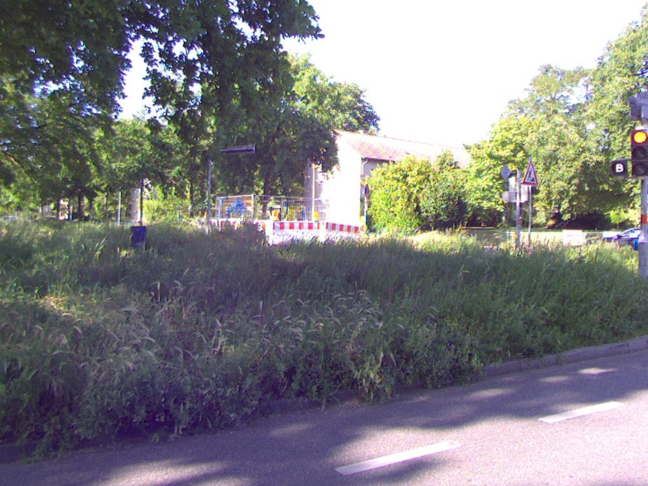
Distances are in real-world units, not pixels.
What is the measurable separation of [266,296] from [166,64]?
286 cm

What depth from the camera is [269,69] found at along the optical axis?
20.5ft

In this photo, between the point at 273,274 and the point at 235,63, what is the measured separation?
3.22 meters

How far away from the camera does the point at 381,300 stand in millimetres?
7337

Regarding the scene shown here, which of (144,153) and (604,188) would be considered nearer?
(604,188)

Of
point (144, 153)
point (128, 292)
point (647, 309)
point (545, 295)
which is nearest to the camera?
point (128, 292)

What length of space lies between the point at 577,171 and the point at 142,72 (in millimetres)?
29475

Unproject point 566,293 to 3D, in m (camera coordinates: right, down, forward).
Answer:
(3.04, 0.61, 7.84)

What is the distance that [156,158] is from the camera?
127ft

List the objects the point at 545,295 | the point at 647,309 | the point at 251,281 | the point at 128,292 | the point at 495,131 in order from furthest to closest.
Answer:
the point at 495,131
the point at 647,309
the point at 251,281
the point at 545,295
the point at 128,292

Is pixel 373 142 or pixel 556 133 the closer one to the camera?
pixel 556 133

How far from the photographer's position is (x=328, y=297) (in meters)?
7.46

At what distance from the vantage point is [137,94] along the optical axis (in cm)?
760

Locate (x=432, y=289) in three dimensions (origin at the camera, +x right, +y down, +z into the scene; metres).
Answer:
(1.36, 0.55, 7.74)

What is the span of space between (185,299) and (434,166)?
1832 inches

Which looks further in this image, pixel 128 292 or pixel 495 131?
pixel 495 131

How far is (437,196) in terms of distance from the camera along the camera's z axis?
45931mm

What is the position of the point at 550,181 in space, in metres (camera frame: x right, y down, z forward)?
(12.30, -3.24, 33.52)

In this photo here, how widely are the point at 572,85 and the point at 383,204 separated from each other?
23.5m

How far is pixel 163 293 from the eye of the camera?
6.90 metres

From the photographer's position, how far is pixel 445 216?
4721 centimetres

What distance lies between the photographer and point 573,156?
105ft

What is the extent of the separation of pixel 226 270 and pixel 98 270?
6.49ft
